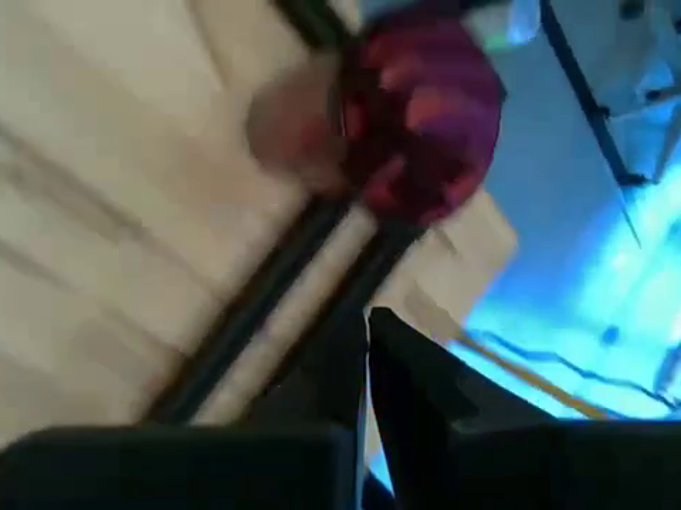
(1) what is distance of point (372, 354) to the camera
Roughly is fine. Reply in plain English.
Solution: Point (372, 354) appears at a camera distance of 9 centimeters.
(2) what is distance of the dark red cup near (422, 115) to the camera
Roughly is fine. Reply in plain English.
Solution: The dark red cup near (422, 115) appears at a camera distance of 18 centimeters.
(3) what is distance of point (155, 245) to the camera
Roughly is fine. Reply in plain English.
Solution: Point (155, 245) appears at a camera distance of 24 centimeters.
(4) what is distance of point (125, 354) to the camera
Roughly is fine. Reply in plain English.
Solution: Point (125, 354) appears at a camera distance of 25 centimeters.
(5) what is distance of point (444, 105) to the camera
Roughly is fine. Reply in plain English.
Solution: Point (444, 105) appears at a camera distance of 18 centimeters.
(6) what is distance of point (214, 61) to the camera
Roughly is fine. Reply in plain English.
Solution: Point (214, 61) appears at a camera distance of 24 centimeters.
